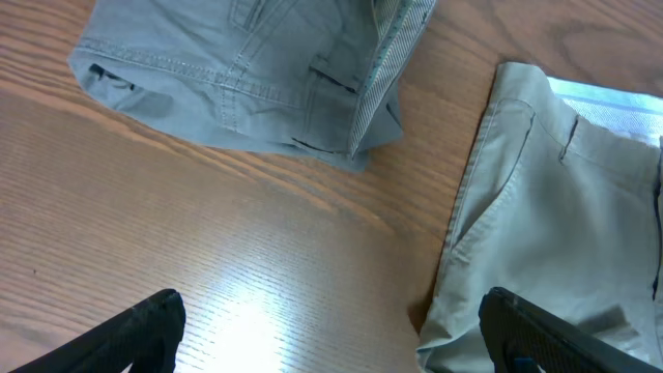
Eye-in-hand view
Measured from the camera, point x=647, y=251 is 351 millimeters away.
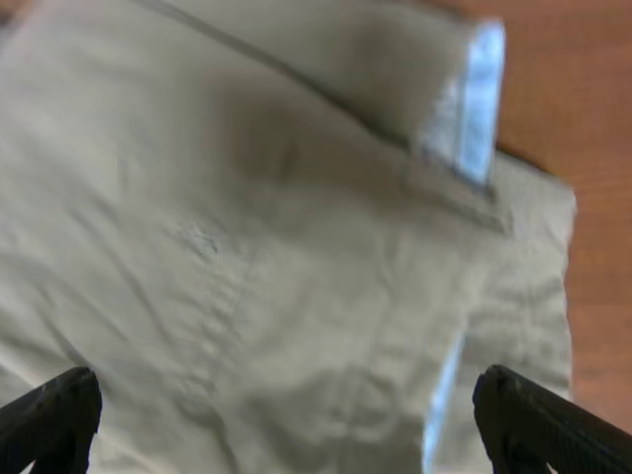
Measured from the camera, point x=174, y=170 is 263 millimeters away.
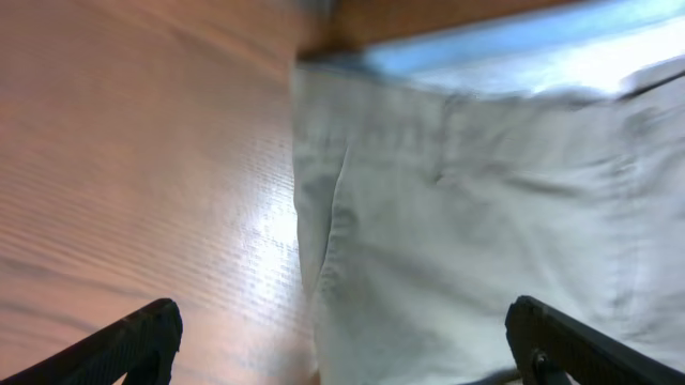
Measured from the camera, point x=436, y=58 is 201 millimeters away.
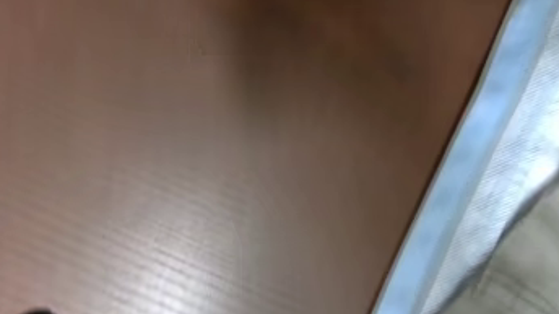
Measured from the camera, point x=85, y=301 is 244 millimeters away.
